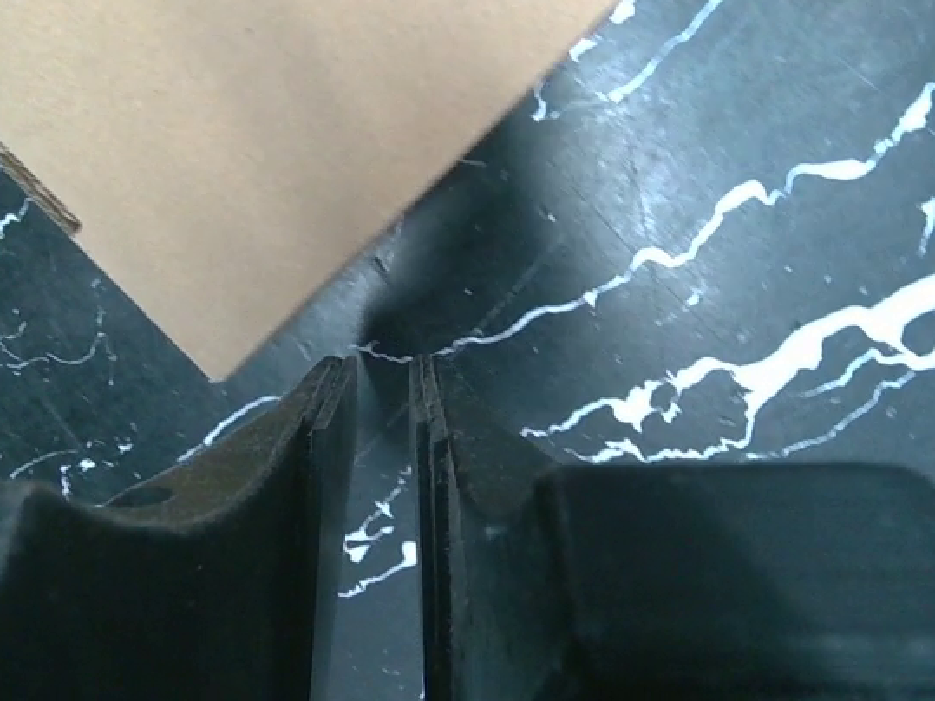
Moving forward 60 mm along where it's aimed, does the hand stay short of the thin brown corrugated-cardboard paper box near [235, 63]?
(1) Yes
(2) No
2
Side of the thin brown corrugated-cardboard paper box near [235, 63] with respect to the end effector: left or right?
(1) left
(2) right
1
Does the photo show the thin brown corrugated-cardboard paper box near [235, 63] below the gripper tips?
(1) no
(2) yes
1
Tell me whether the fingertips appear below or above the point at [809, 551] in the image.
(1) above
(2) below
1
